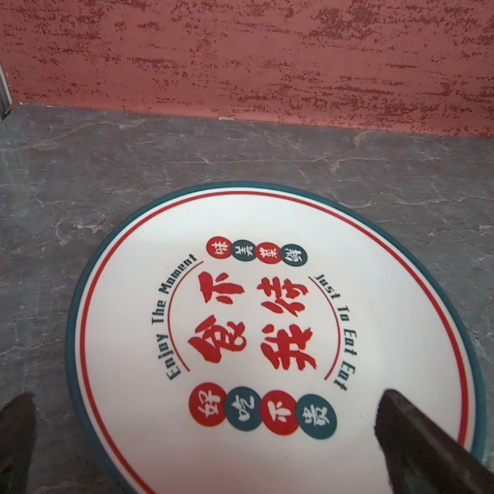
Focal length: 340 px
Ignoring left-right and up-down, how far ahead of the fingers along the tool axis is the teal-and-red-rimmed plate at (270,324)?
8.3 centimetres

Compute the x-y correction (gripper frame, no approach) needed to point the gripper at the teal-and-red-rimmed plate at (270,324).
right 3.6 centimetres, down 5.0 centimetres

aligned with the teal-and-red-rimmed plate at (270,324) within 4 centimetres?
no

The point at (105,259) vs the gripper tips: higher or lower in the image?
higher

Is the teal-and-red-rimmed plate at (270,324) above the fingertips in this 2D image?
yes

